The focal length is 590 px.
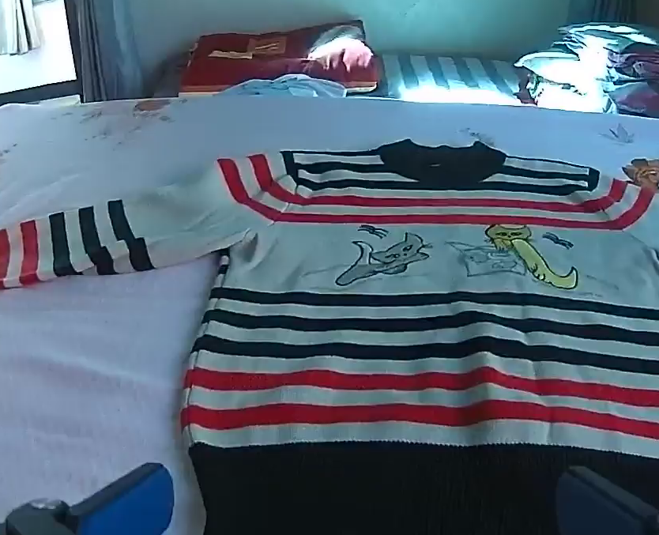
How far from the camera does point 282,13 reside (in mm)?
2136

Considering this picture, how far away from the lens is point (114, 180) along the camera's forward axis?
2.399ft

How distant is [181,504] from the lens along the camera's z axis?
0.353m

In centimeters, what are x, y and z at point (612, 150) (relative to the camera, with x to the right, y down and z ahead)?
(41.2, -18.1, 78.8)

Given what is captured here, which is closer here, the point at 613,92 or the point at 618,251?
the point at 618,251

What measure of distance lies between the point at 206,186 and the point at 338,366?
32.4cm

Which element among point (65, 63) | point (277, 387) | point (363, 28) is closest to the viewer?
point (277, 387)

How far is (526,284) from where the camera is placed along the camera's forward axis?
530 millimetres

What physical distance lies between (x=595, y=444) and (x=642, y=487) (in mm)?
48

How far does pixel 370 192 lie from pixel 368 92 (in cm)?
121.9

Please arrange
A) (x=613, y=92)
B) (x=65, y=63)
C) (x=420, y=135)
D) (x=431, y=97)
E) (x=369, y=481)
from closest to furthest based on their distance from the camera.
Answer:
(x=369, y=481) < (x=420, y=135) < (x=613, y=92) < (x=431, y=97) < (x=65, y=63)

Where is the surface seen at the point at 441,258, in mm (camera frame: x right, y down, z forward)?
(108, -10, 570)

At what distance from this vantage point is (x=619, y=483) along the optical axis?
34.7 cm

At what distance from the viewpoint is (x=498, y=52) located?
2.190 meters

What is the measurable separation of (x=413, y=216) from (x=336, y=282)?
0.142 m

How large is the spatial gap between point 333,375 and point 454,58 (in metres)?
1.962

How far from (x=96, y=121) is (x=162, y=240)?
1.426 ft

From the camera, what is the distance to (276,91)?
1.217m

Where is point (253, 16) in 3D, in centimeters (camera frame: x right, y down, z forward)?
(-30.4, -97.9, 214.2)

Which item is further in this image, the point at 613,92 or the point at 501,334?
the point at 613,92

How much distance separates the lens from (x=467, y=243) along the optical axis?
589 mm

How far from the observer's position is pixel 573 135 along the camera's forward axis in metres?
0.829

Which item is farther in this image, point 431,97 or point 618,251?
point 431,97
